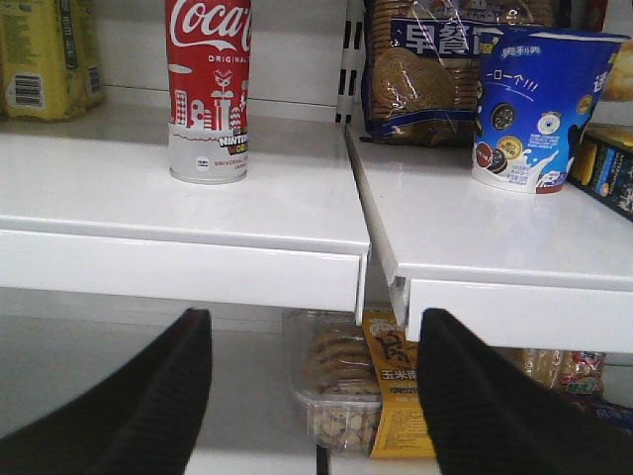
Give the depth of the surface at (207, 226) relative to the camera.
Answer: 25.5 centimetres
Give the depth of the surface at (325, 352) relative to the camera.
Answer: 50.6 centimetres
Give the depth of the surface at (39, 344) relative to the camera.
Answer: 61.7 centimetres
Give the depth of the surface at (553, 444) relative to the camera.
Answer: 6.5 centimetres
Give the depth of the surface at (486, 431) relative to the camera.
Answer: 8.1 centimetres
